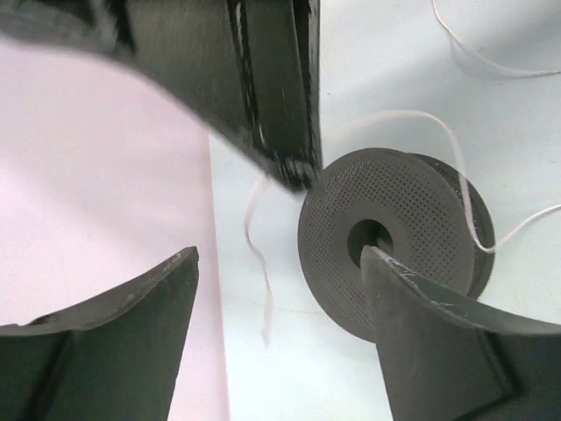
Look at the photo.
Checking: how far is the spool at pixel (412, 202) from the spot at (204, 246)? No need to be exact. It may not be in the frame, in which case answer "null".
45 centimeters.

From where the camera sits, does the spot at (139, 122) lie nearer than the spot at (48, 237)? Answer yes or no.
No.

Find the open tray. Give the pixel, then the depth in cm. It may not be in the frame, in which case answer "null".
null

